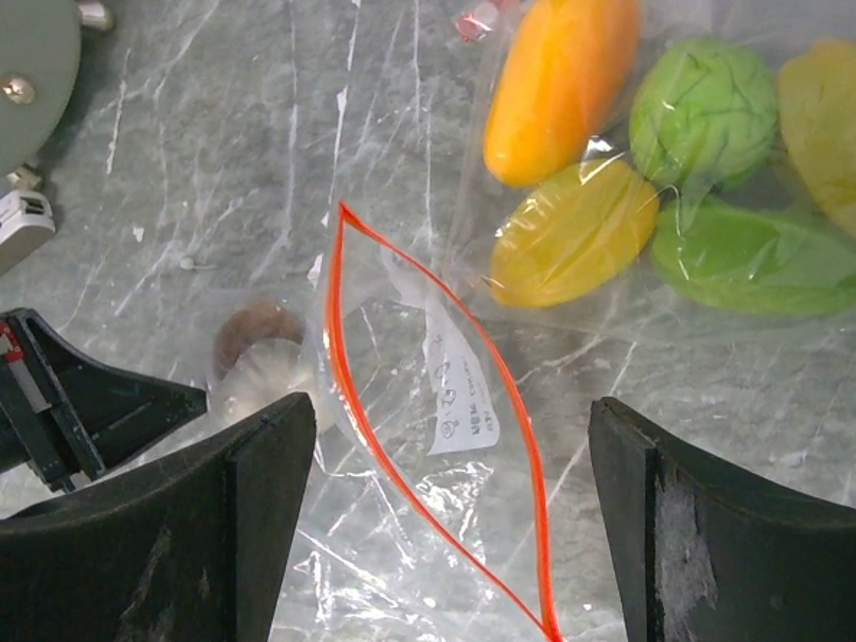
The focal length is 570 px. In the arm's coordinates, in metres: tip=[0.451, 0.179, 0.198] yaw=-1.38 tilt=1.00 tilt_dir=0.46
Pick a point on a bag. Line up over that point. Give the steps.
Bag: pixel (695, 169)
Where the gripper would land: (591, 389)
Error right in the image ≈ 0.058 m
Error up in the image ≈ 0.103 m
Image right, in the arm's axes = (cos(yaw), sin(yaw)) = (cos(-1.38), sin(-1.38)) = (0.190, -0.982)
Image up, in the arm's axes = (-sin(yaw), cos(yaw)) = (0.982, 0.190)
Move = error right × image right + error up × image up = 0.058 × (0.190, -0.982) + 0.103 × (0.982, 0.190) = (0.112, -0.037) m
Goal = tip + move = (0.451, 0.179) + (0.112, -0.037) = (0.563, 0.142) m
Distance to move = √(0.112² + (-0.037)²) = 0.118 m
Lined up already (within 0.02 m)? 0.118 ≥ 0.02, so no
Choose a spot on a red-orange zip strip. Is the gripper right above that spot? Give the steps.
Red-orange zip strip: pixel (348, 384)
Where the gripper would land: (591, 389)
Error right in the image ≈ -0.160 m
Error up in the image ≈ 0.001 m
Image right, in the arm's axes = (cos(yaw), sin(yaw)) = (cos(-1.38), sin(-1.38)) = (0.190, -0.982)
Image up, in the arm's axes = (-sin(yaw), cos(yaw)) = (0.982, 0.190)
Move = error right × image right + error up × image up = -0.160 × (0.190, -0.982) + 0.001 × (0.982, 0.190) = (-0.029, 0.157) m
Goal = tip + move = (0.451, 0.179) + (-0.029, 0.157) = (0.422, 0.336) m
Distance to move = √((-0.029)² + 0.157²) = 0.160 m
Lined up (within 0.02 m)? 0.160 ≥ 0.02, so no
